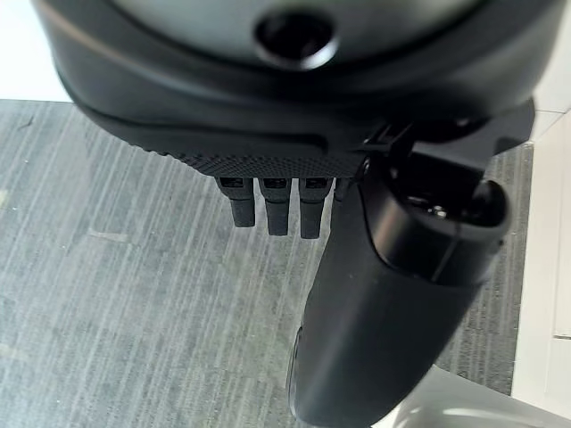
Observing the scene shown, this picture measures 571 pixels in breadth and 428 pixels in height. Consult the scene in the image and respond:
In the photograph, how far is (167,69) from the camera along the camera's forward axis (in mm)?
46

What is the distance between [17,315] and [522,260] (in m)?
1.124

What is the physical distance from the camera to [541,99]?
49.7 centimetres

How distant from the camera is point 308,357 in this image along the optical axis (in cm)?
8.4

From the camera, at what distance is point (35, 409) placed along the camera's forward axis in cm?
57.8

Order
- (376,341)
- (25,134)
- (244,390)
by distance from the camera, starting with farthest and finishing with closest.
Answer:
(25,134) > (244,390) > (376,341)

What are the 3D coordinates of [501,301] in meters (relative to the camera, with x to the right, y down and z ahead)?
(0.404, 0.153, 0.541)

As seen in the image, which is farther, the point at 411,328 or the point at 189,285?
the point at 189,285

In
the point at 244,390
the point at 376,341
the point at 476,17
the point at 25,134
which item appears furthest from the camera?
the point at 25,134

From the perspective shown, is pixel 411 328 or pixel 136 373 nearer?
pixel 411 328

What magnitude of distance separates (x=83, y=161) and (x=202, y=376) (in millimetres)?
617

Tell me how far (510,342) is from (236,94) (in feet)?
2.192

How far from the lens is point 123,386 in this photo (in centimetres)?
56.6

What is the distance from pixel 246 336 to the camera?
0.566 metres

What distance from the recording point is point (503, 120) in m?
0.058

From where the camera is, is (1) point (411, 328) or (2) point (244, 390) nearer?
(1) point (411, 328)

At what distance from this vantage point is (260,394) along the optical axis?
539mm

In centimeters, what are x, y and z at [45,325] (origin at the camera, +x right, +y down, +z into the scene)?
(-58.1, 23.0, 61.9)

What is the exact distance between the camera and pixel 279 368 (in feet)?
1.796

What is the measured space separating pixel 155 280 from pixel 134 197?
0.704ft

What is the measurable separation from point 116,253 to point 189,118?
2.335ft

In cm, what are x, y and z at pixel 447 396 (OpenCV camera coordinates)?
(8.8, 10.1, 16.0)

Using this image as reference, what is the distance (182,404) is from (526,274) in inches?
28.36
